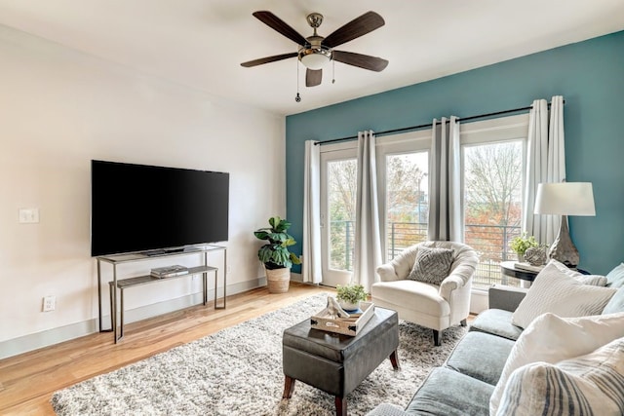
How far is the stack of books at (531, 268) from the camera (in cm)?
272.7
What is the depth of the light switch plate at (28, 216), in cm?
277.9
